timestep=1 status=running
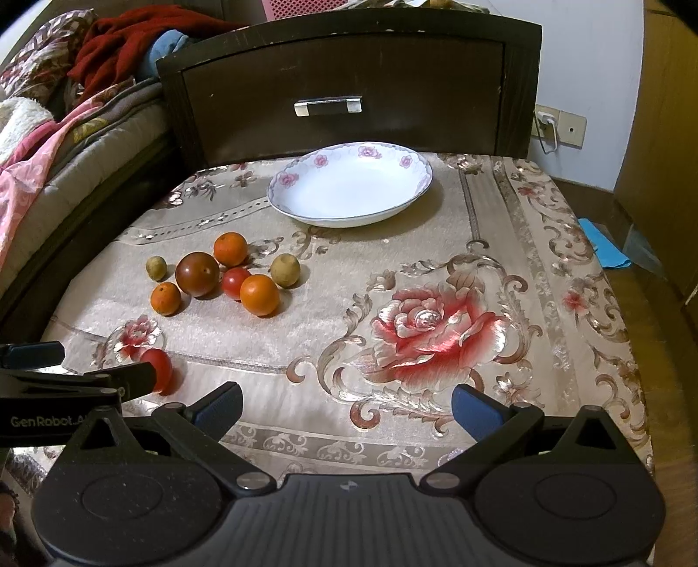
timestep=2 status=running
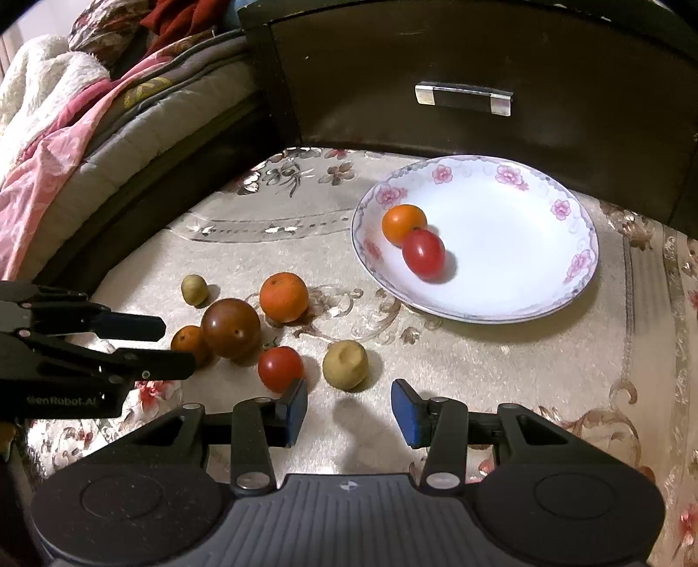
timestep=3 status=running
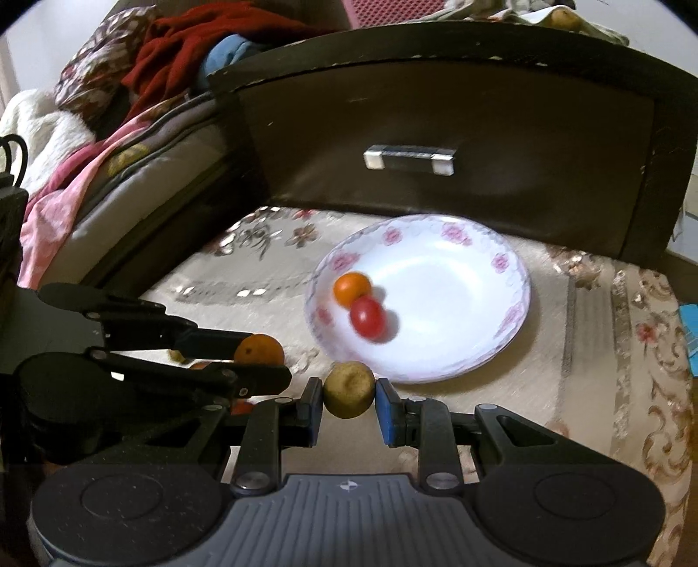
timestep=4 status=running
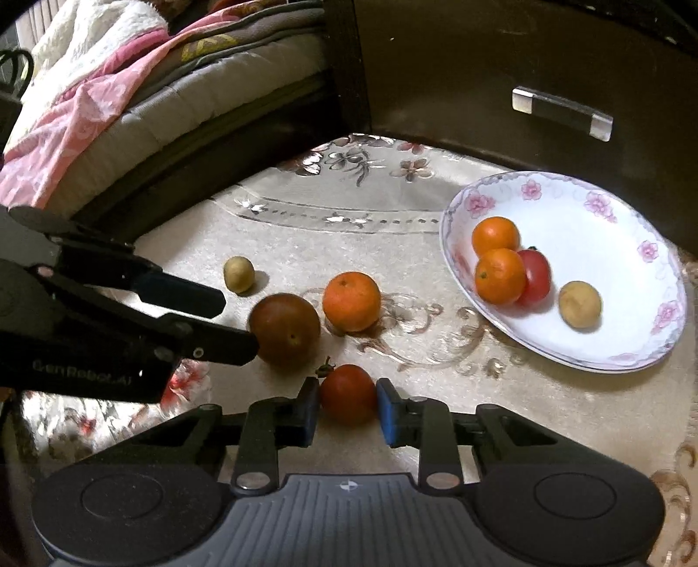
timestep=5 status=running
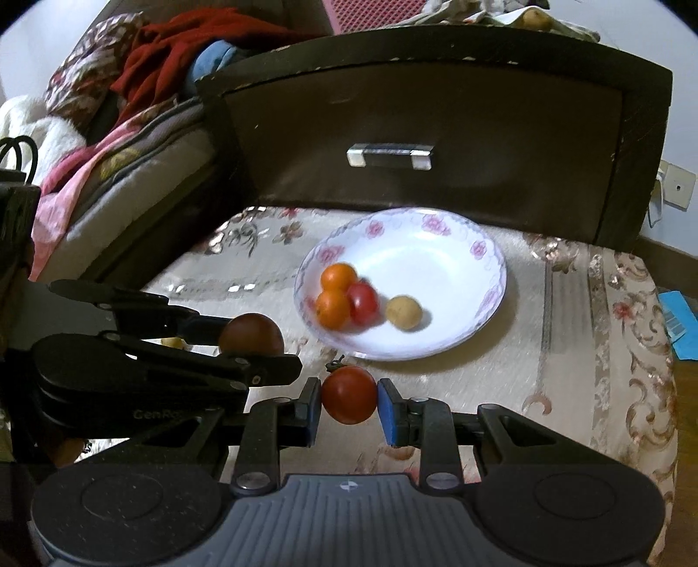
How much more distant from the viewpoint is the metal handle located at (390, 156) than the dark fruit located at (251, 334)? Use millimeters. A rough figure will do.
by 122 millimeters
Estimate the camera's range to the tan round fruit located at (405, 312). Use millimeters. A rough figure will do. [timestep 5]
The tan round fruit located at (405, 312) sits about 242 millimeters away.
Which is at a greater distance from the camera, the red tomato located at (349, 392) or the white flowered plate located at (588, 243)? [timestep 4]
The white flowered plate, I'd say.
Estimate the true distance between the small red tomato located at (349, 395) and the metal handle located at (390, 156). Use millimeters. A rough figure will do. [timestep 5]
Just about 254 millimeters.
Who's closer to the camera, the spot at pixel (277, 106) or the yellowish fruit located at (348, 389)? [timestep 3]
The yellowish fruit located at (348, 389) is in front.
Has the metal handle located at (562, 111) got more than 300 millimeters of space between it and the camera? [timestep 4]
No.
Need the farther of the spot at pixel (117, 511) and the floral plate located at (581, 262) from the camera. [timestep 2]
I'd go with the floral plate located at (581, 262).
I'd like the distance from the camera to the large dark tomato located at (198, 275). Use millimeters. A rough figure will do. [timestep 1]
About 262 millimeters.
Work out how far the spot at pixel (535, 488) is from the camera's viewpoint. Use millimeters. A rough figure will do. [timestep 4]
It's roughly 47 millimeters from the lens.
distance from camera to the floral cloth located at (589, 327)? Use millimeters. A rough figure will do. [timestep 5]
The floral cloth located at (589, 327) sits about 216 millimeters away.
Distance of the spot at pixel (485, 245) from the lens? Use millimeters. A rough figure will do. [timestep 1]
Approximately 279 millimeters.
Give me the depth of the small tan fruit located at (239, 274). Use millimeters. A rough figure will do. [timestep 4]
Its depth is about 217 millimeters.
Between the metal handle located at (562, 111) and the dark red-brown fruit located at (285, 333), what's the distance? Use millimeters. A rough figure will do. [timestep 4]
I get 267 millimeters.
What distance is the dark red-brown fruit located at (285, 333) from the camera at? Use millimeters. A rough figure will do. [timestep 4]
Looks like 167 millimeters.
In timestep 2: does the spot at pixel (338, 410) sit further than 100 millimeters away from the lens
Yes.
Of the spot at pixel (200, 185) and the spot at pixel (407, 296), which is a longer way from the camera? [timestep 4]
The more distant is the spot at pixel (200, 185).
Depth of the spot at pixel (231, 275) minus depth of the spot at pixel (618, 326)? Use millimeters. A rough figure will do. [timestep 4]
Roughly 66 millimeters.
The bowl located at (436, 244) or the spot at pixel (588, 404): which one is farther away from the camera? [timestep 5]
The more distant is the bowl located at (436, 244).
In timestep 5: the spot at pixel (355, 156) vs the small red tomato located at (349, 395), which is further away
The spot at pixel (355, 156).
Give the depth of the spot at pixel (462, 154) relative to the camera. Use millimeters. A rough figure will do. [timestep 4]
I'd say 301 millimeters.
